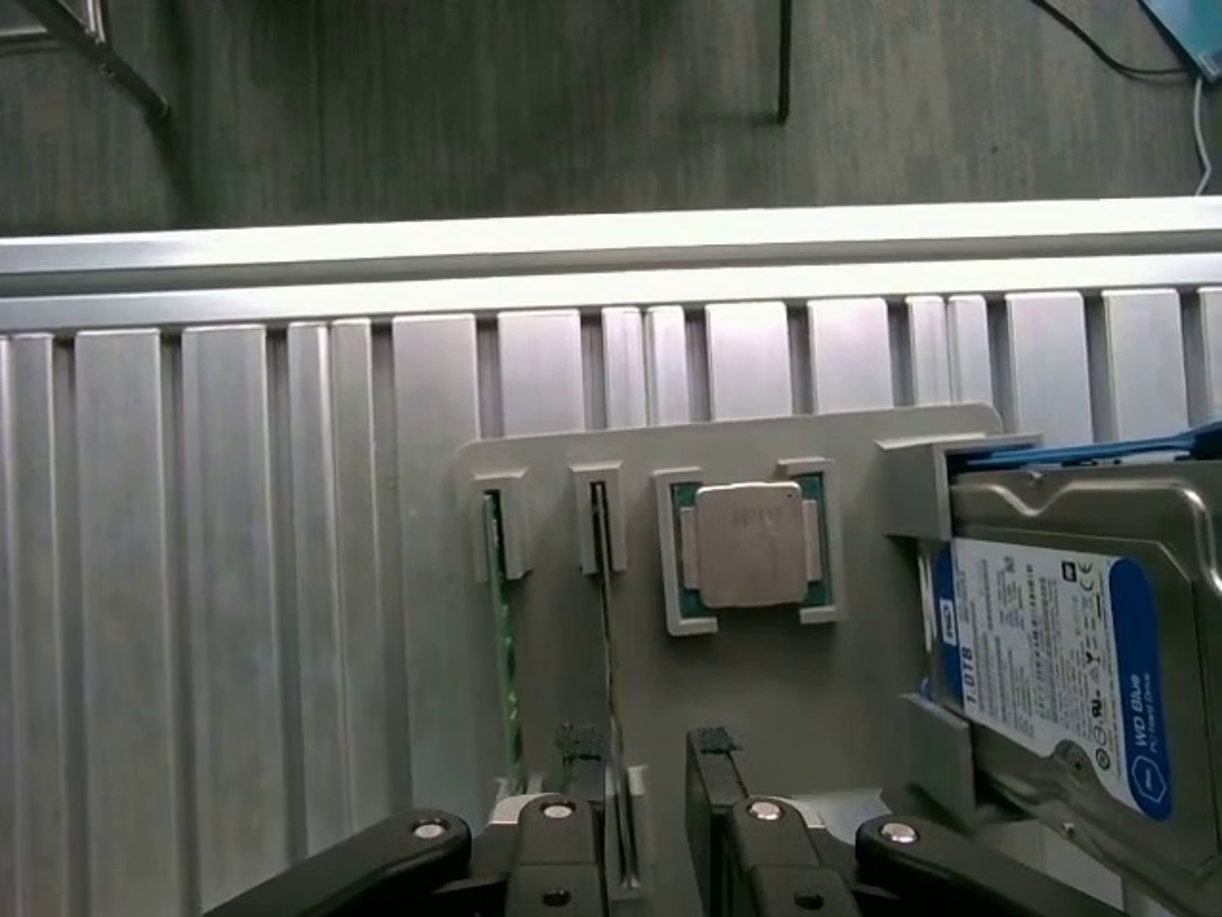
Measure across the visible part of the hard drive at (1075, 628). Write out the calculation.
Real span: about 9.9 cm
Edges: (1075, 467), (1075, 841)
Span in pixels = 841 - 467 = 374 px
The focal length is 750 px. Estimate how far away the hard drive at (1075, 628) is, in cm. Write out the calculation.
Depth = focal length * real span / span in pixels = 750 * 9.9 / 374 = 19.9 cm
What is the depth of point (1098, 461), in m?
0.21
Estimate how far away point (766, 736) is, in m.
0.28
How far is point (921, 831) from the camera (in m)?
0.10
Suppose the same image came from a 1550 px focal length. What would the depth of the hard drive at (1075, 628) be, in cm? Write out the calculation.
Depth = focal length * real span / span in pixels = 1550 * 9.9 / 374 = 41.0 cm
